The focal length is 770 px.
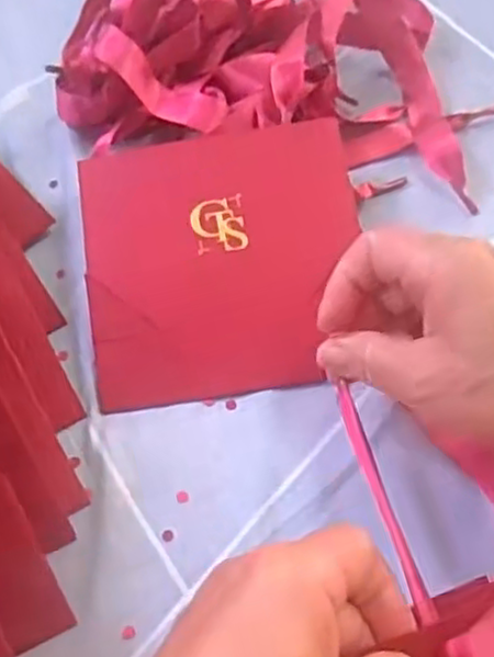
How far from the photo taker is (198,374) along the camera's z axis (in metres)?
0.37

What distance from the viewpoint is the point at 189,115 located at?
42.9 cm

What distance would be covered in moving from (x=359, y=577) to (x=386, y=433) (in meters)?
0.10

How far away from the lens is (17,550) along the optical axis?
306mm

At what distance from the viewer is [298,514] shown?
0.33 meters

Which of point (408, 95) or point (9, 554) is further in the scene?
point (408, 95)

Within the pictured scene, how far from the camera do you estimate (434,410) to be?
283 mm

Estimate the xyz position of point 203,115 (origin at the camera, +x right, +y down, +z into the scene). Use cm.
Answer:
(-2.4, -11.7, 42.9)

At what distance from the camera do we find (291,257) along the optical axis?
0.38 meters

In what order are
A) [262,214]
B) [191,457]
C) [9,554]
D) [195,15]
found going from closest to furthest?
[9,554], [191,457], [262,214], [195,15]

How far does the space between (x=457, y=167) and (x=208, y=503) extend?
223mm

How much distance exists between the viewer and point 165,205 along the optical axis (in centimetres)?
40.2

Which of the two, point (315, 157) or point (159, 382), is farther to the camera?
point (315, 157)

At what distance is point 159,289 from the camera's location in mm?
383

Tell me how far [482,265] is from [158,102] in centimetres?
22.5

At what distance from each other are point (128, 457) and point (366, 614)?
138 millimetres

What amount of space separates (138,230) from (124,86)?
91 mm

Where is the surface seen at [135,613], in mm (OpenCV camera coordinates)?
(-47, 120, 316)

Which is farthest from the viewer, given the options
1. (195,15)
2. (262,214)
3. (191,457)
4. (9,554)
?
(195,15)

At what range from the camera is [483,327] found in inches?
10.98

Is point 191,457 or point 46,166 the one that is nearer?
point 191,457

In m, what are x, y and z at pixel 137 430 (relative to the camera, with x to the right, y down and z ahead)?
(-0.051, 0.048, 0.358)

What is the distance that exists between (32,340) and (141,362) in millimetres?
52
